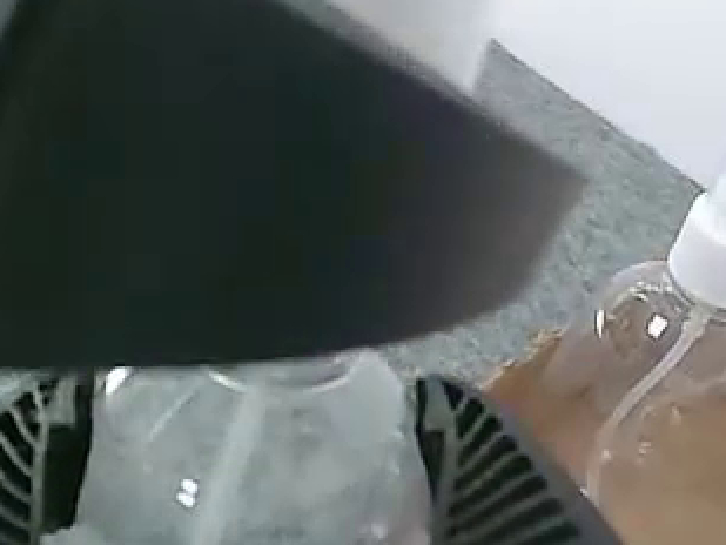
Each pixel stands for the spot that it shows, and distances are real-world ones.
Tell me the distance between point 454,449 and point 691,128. About 16.0 inches
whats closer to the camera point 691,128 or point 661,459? Point 661,459
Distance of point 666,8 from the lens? About 18.4 inches
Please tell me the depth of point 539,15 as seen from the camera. About 20.4 inches
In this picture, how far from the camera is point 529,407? About 12.9 inches
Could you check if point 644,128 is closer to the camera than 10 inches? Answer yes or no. No
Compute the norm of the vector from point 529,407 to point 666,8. About 8.9 inches
